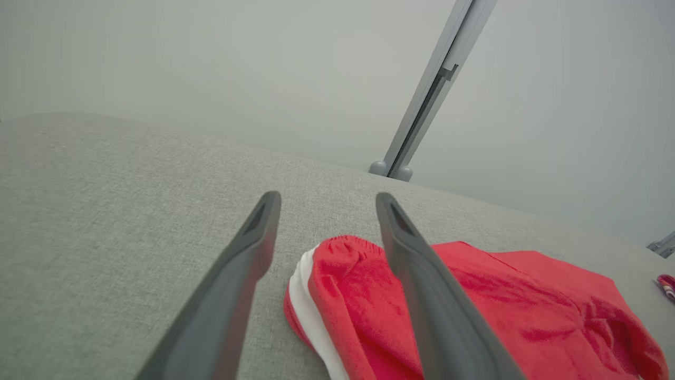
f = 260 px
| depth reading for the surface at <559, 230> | 379 mm. |
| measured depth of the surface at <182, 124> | 595 mm. |
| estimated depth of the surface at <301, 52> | 515 mm. |
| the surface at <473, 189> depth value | 729 mm. |
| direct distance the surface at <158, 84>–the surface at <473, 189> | 826 mm. |
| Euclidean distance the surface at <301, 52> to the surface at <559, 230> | 543 mm. |
